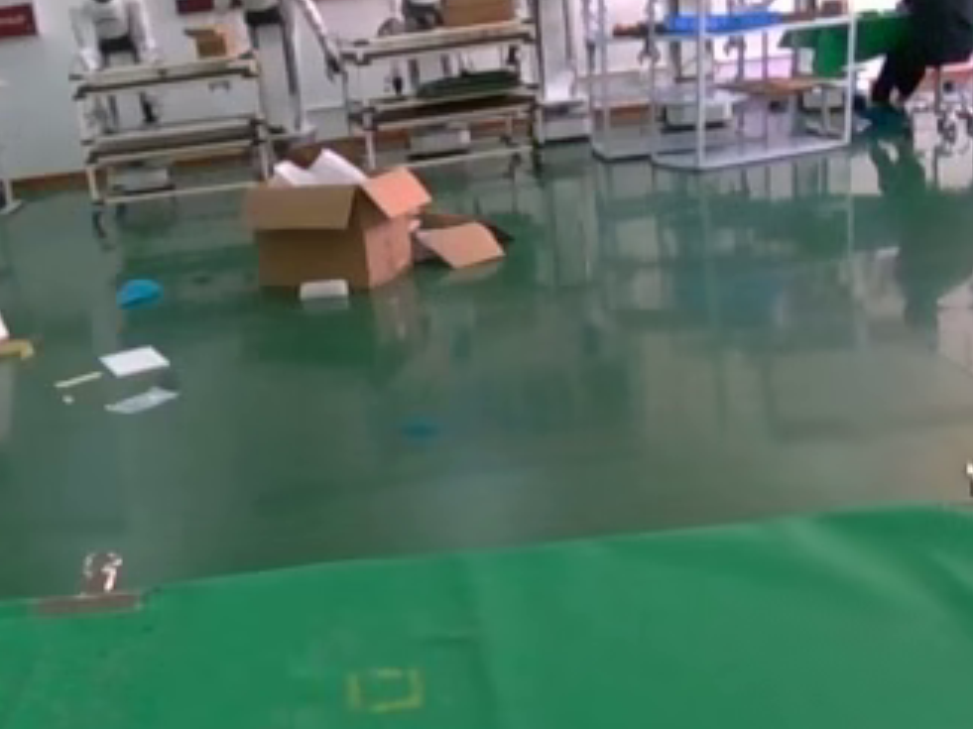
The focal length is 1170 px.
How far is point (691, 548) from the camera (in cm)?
73.6
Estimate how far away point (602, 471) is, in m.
2.94
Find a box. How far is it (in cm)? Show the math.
Pixel: (325, 230)
Opposite edges: (257, 243), (410, 225)
Apparent span = sqrt((410 - 257)^2 + (243 - 225)^2) = 154 px
Actual span ≈ 58.8 cm
Depth = focal length * actual span / apparent span = 1170 * 58.8 / 154 = 446.7 cm
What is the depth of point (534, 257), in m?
4.97
